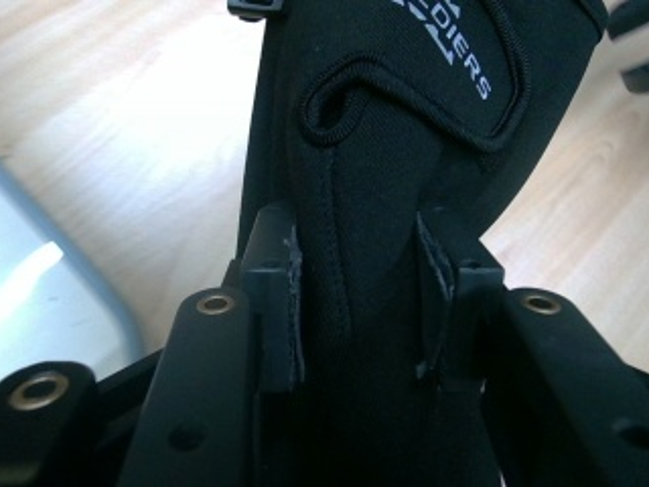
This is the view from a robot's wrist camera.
Looking at the point at (587,276) and the point at (414,98), the one further back is the point at (587,276).
Of the two, the point at (161,185) and the point at (390,61), the farther is the point at (161,185).
Looking at the point at (220,191) and the pouch near (392,153), what sits nearer the lens is the pouch near (392,153).
The camera is separated from the point at (25,313) by 8.6 inches.
Measured point to point, the point at (161,185) and the pouch near (392,153) are 7.4 inches apart.
